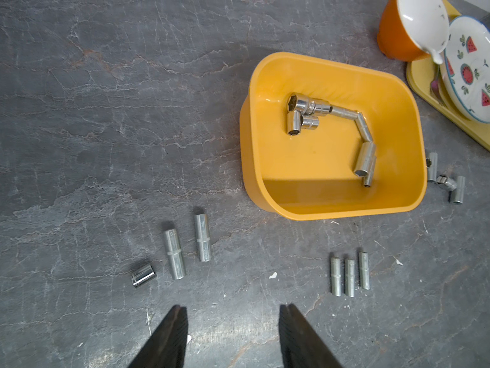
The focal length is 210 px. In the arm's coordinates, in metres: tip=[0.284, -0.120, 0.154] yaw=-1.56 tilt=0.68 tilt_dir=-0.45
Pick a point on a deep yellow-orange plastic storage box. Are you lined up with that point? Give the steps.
Deep yellow-orange plastic storage box: pixel (301, 180)
Spot straight below the gripper: (187, 259)
Error right in the image ≈ 0.148 m
Error up in the image ≈ 0.090 m
Image right, in the arm's axes = (cos(yaw), sin(yaw)) = (cos(-1.56), sin(-1.56)) = (0.011, -1.000)
Image up, in the arm's axes = (-sin(yaw), cos(yaw)) = (1.000, 0.011)
Move = error right × image right + error up × image up = 0.148 × (0.011, -1.000) + 0.090 × (1.000, 0.011) = (0.092, -0.147) m
Goal = tip + move = (0.284, -0.120) + (0.092, -0.147) = (0.376, -0.267) m
Distance to move = √(0.092² + (-0.147)²) = 0.173 m
Lined up (within 0.02 m)? 0.173 ≥ 0.02, so no
